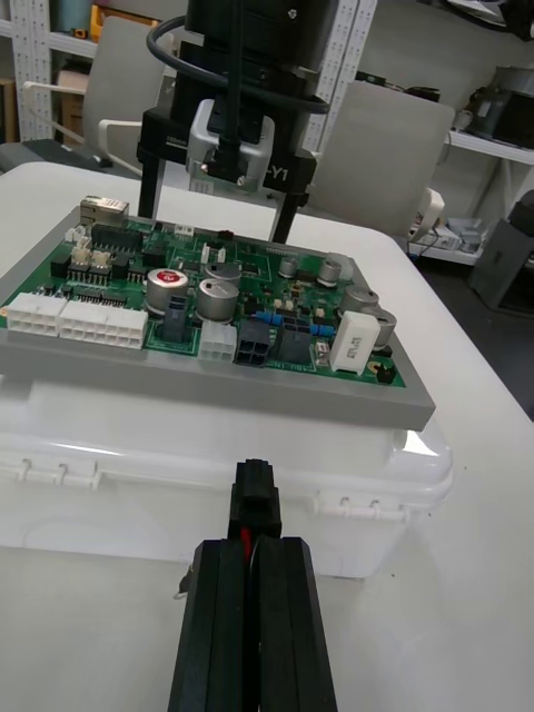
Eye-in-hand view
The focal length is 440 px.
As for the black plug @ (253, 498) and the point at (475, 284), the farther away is the point at (475, 284).
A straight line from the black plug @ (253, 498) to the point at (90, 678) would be 159 mm long.
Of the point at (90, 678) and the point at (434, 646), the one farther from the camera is the point at (434, 646).
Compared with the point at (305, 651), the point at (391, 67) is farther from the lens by 2404 mm.
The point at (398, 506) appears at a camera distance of 211 mm.
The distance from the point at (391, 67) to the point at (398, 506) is 2931 mm.
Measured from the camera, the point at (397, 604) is 259 mm away.
